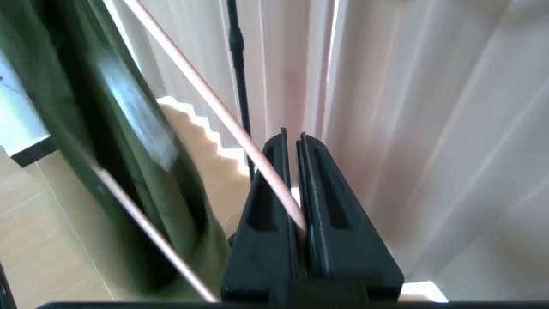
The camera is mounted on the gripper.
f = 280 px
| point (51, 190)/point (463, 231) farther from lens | point (51, 190) |
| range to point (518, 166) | 556 mm |
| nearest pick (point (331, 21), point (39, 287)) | point (331, 21) |
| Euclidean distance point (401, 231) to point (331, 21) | 720 mm |
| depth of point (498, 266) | 775 mm |
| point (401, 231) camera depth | 948 mm |
